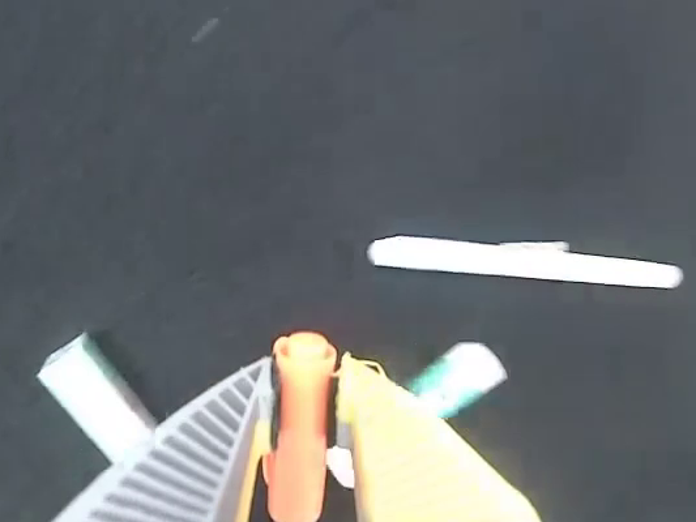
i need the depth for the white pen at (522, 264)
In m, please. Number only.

0.284

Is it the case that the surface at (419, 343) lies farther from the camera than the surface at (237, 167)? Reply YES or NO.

YES.

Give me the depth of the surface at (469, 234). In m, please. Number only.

0.273

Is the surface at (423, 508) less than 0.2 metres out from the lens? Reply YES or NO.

YES.

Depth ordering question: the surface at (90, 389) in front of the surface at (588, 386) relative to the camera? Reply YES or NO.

YES.

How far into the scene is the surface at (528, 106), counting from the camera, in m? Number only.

0.267

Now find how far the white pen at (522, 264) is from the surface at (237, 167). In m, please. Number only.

0.141

